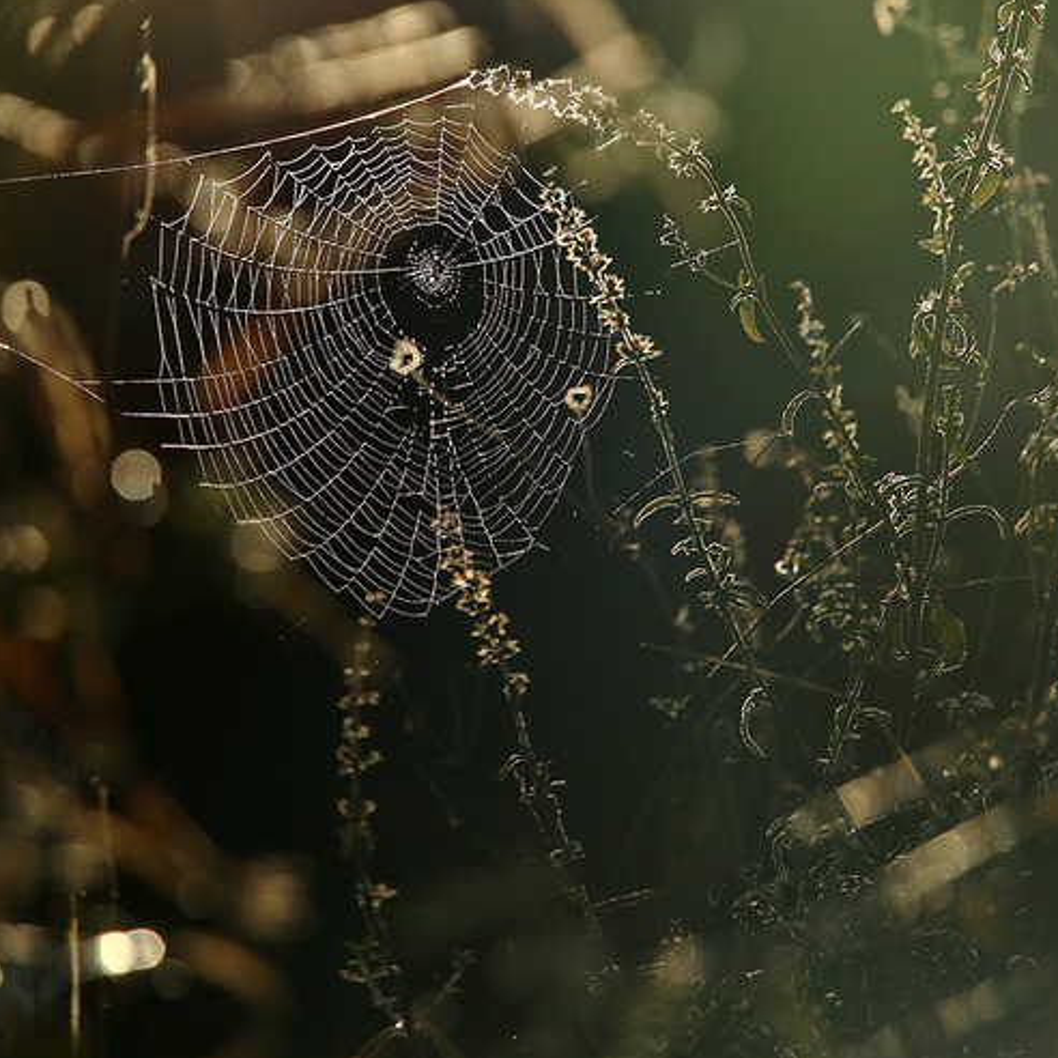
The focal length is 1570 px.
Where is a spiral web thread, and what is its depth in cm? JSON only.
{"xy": [383, 351], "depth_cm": 62.5}
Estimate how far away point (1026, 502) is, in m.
0.55
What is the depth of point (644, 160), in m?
0.56
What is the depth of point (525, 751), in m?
0.56
